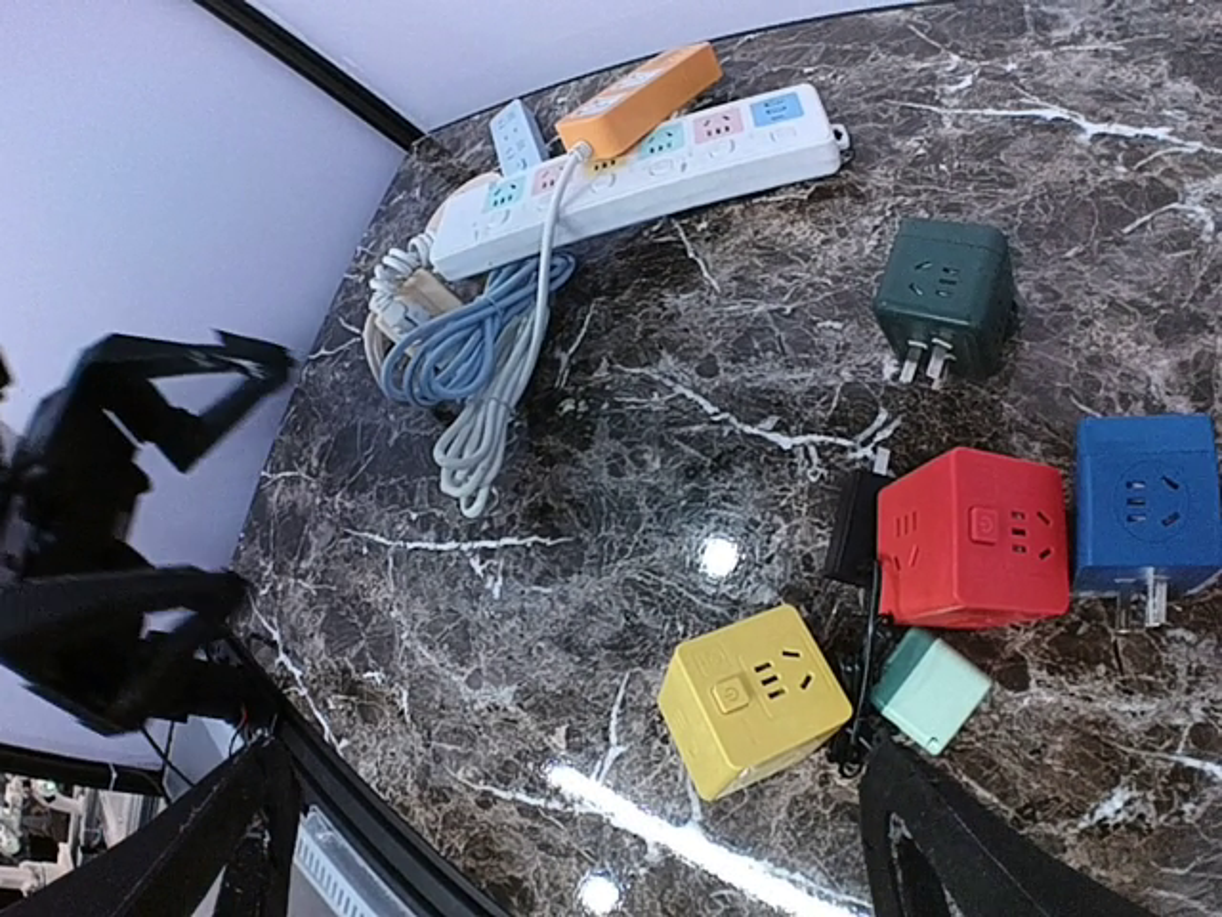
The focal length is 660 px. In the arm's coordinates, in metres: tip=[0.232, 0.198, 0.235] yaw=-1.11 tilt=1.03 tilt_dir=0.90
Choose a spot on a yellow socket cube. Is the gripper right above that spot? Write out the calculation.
Yellow socket cube: pixel (753, 698)
Spot straight below the gripper: (887, 743)
Offset right in the image ≈ -0.039 m
Offset up in the image ≈ 0.025 m
Image right, in the arm's axes = (cos(yaw), sin(yaw)) = (cos(-1.11), sin(-1.11)) = (0.445, -0.896)
Image up, in the arm's axes = (-sin(yaw), cos(yaw)) = (0.896, 0.445)
Move = offset right × image right + offset up × image up = -0.039 × (0.445, -0.896) + 0.025 × (0.896, 0.445) = (0.005, 0.046) m
Goal = tip + move = (0.232, 0.198) + (0.005, 0.046) = (0.237, 0.244) m
Length of the move = √(0.005² + 0.046²) = 0.046 m
Lined up (within 0.02 m)? 0.046 ≥ 0.02, so no
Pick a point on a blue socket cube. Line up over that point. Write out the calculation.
Blue socket cube: pixel (1148, 469)
Spot straight below the gripper: (887, 743)
Offset right in the image ≈ 0.131 m
Offset up in the image ≈ 0.080 m
Image right, in the arm's axes = (cos(yaw), sin(yaw)) = (cos(-1.11), sin(-1.11)) = (0.445, -0.896)
Image up, in the arm's axes = (-sin(yaw), cos(yaw)) = (0.896, 0.445)
Move = offset right × image right + offset up × image up = 0.131 × (0.445, -0.896) + 0.080 × (0.896, 0.445) = (0.130, -0.082) m
Goal = tip + move = (0.232, 0.198) + (0.130, -0.082) = (0.362, 0.116) m
Length of the move = √(0.130² + (-0.082)²) = 0.154 m
Lined up to begin with (within 0.02 m)? 0.154 ≥ 0.02, so no
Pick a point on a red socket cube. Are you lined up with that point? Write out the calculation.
Red socket cube: pixel (974, 533)
Spot straight below the gripper: (887, 743)
Offset right in the image ≈ 0.057 m
Offset up in the image ≈ 0.069 m
Image right, in the arm's axes = (cos(yaw), sin(yaw)) = (cos(-1.11), sin(-1.11)) = (0.445, -0.896)
Image up, in the arm's axes = (-sin(yaw), cos(yaw)) = (0.896, 0.445)
Move = offset right × image right + offset up × image up = 0.057 × (0.445, -0.896) + 0.069 × (0.896, 0.445) = (0.087, -0.020) m
Goal = tip + move = (0.232, 0.198) + (0.087, -0.020) = (0.319, 0.178) m
Length of the move = √(0.087² + (-0.020)²) = 0.089 m
Lined up (within 0.02 m)? 0.089 ≥ 0.02, so no
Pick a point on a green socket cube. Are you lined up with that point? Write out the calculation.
Green socket cube: pixel (948, 277)
Spot straight below the gripper: (887, 743)
Offset right in the image ≈ 0.075 m
Offset up in the image ≈ 0.190 m
Image right, in the arm's axes = (cos(yaw), sin(yaw)) = (cos(-1.11), sin(-1.11)) = (0.445, -0.896)
Image up, in the arm's axes = (-sin(yaw), cos(yaw)) = (0.896, 0.445)
Move = offset right × image right + offset up × image up = 0.075 × (0.445, -0.896) + 0.190 × (0.896, 0.445) = (0.204, 0.017) m
Goal = tip + move = (0.232, 0.198) + (0.204, 0.017) = (0.436, 0.215) m
Length of the move = √(0.204² + 0.017²) = 0.205 m
Lined up (within 0.02 m)? 0.205 ≥ 0.02, so no
